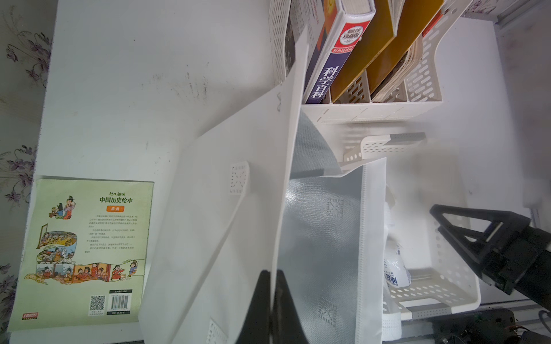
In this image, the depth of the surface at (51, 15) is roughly 40.8 centimeters.
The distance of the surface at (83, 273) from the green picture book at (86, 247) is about 4.0 centimeters.
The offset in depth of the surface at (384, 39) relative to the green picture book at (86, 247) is -12.4 centimeters.
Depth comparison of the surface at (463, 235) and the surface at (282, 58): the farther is the surface at (282, 58).
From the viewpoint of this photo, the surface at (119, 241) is 35.0 centimeters away.
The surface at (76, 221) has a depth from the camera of 34.5 centimeters.
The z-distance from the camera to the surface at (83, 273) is 33.6 centimeters.
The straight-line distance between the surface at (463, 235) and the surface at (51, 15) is 83.2 centimeters.
